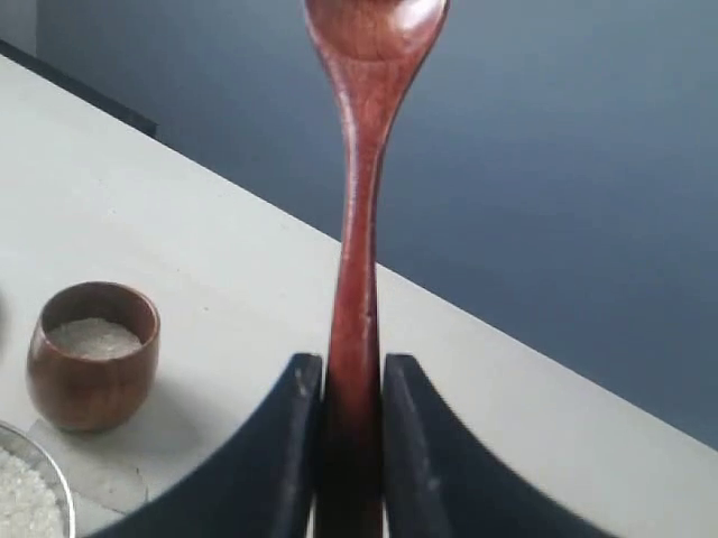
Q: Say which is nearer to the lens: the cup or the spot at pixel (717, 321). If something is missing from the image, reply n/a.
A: cup
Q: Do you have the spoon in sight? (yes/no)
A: Yes.
